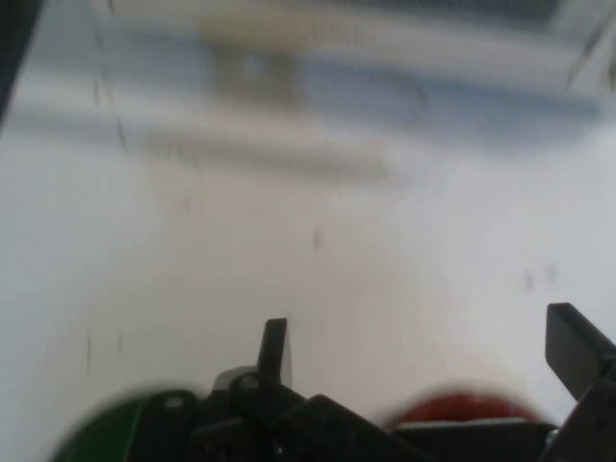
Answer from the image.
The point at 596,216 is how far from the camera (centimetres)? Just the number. 48
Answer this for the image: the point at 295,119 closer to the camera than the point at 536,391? Nope
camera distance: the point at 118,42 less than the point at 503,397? Nope
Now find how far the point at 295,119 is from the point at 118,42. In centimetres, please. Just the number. 17
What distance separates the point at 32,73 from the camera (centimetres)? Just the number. 50
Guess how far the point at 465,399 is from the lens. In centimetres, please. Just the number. 42
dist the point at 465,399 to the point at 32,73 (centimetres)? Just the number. 44
